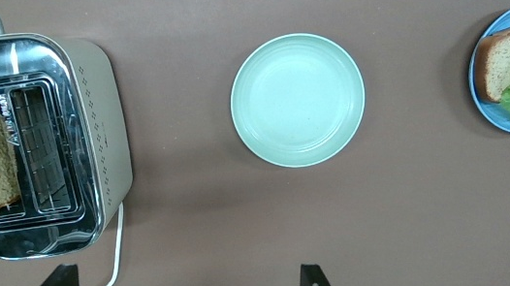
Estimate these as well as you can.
From the viewpoint of the camera, is the toaster to the right or left of the blue plate near column 299, row 87?
Left
If the toaster were pushed to the blue plate near column 299, row 87, would it move closer to the viewer or farther from the viewer?
Farther
Considering only width, is the blue plate near column 299, row 87 too wide to pass between fingers opened to 500 mm? True or false?
False
